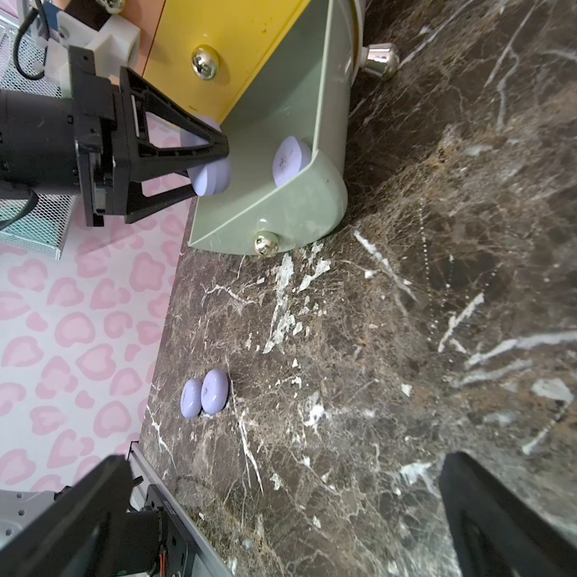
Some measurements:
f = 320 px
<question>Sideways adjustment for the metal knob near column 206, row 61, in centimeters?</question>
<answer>Left by 6.2 cm.</answer>
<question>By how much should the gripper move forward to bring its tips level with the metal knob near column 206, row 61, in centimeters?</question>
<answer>Roughly 24.1 cm.</answer>
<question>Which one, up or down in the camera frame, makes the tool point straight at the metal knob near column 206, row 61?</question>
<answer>Up.</answer>
